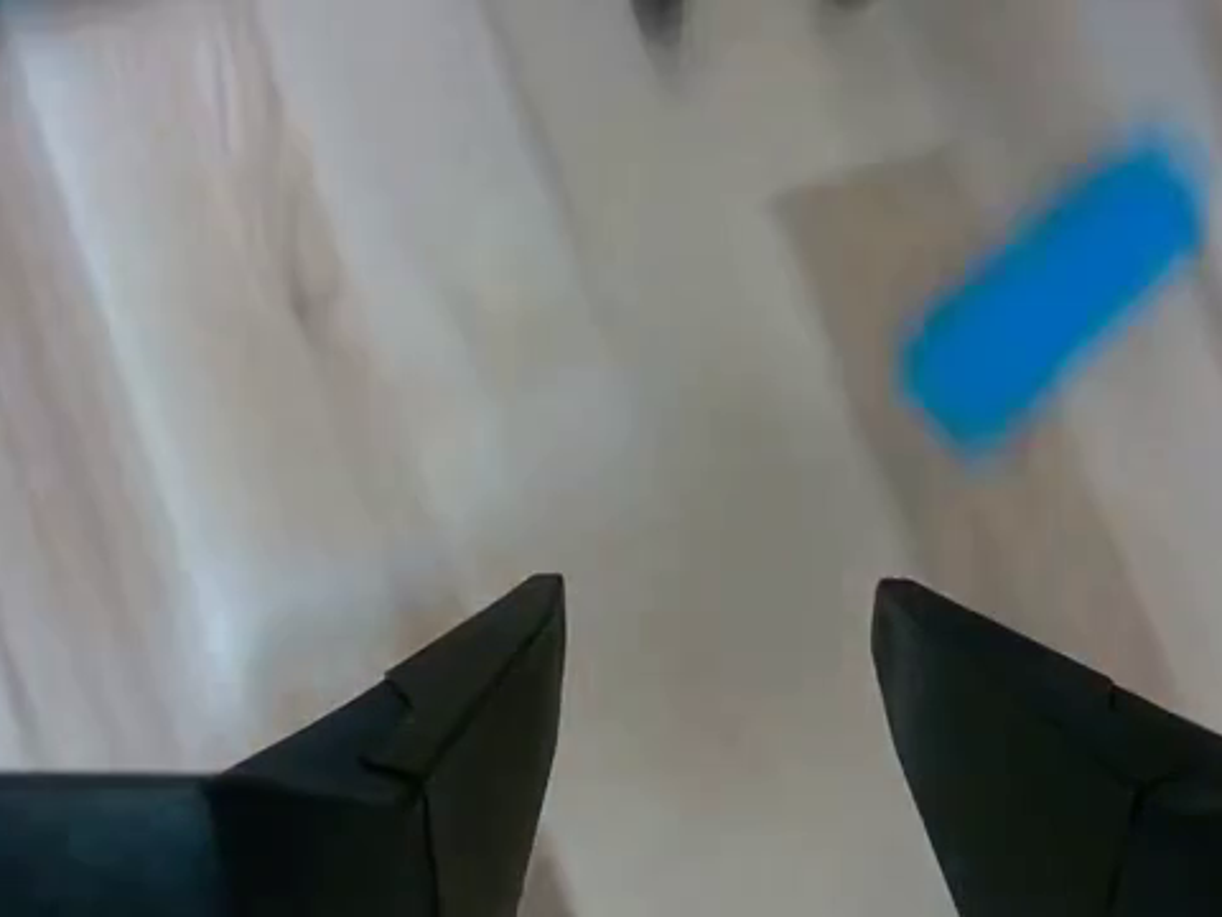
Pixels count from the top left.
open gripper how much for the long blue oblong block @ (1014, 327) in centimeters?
Roughly 3.0 cm.

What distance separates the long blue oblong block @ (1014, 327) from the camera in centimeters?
Its depth is about 17.8 cm.

